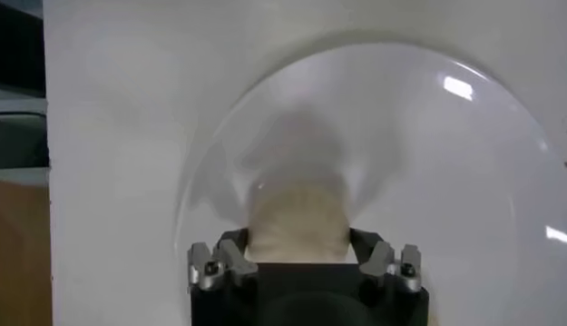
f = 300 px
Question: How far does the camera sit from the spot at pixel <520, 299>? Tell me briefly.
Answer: Seen from the camera, the spot at pixel <520, 299> lies at a depth of 249 mm.

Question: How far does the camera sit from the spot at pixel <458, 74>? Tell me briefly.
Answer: Seen from the camera, the spot at pixel <458, 74> lies at a depth of 236 mm.

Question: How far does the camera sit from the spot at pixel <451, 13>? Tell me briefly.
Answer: Seen from the camera, the spot at pixel <451, 13> lies at a depth of 252 mm.

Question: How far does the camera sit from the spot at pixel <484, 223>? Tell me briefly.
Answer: Seen from the camera, the spot at pixel <484, 223> lies at a depth of 248 mm.

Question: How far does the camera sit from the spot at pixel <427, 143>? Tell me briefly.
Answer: Seen from the camera, the spot at pixel <427, 143> lies at a depth of 243 mm.

